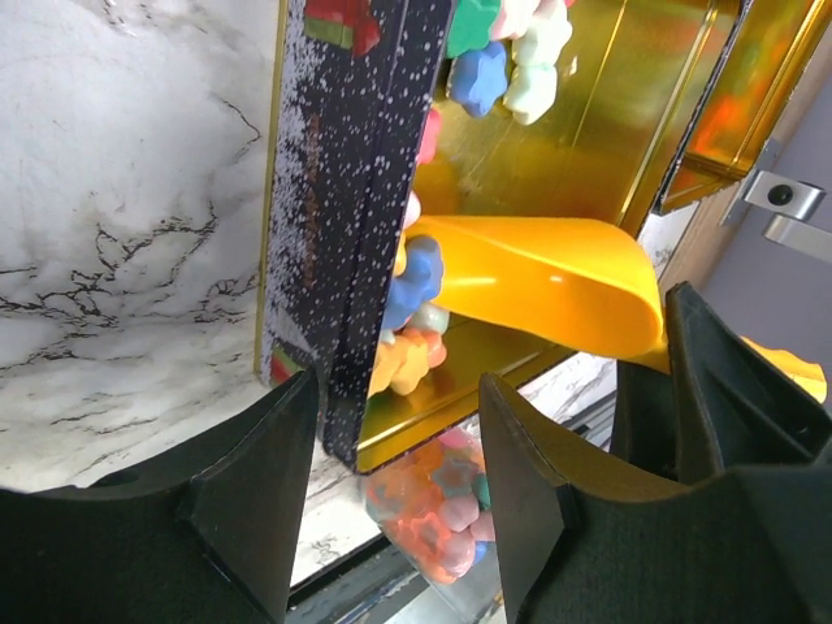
TCP lateral offset to the yellow scoop at (611,302) (cm; use signs: + is right): +8.4
TCP approach distance the yellow scoop at (611,302) (cm): 5.5
